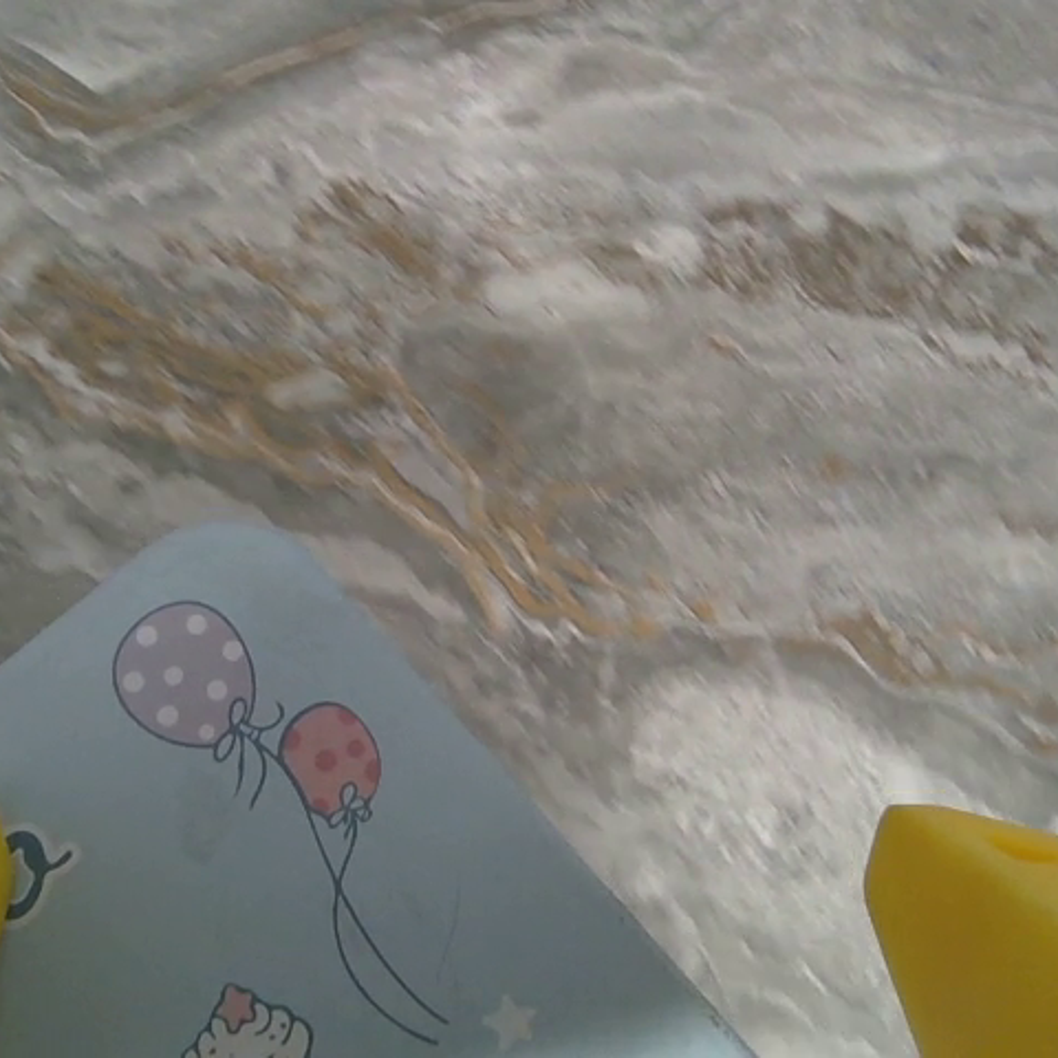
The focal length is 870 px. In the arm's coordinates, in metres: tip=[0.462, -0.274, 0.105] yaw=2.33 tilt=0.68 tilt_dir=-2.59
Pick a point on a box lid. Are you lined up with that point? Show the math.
Box lid: at (258, 880)
Going straight down, the gripper lands at: (430, 851)
Error right in the image ≈ -0.019 m
Error up in the image ≈ -0.003 m
Image right, in the arm's axes = (cos(yaw), sin(yaw)) = (cos(2.33), sin(2.33)) = (-0.688, 0.725)
Image up, in the arm's axes = (-sin(yaw), cos(yaw)) = (-0.725, -0.688)
Move = error right · image right + error up · image up = -0.019 · (-0.688, 0.725) + (-0.003) · (-0.725, -0.688) = (0.015, -0.012) m
New position = tip + move = (0.462, -0.274) + (0.015, -0.012) = (0.477, -0.286) m
Length of the move = √(0.015² + (-0.012)²) = 0.019 m
Lined up (within 0.02 m)? 0.019 < 0.02, so yes
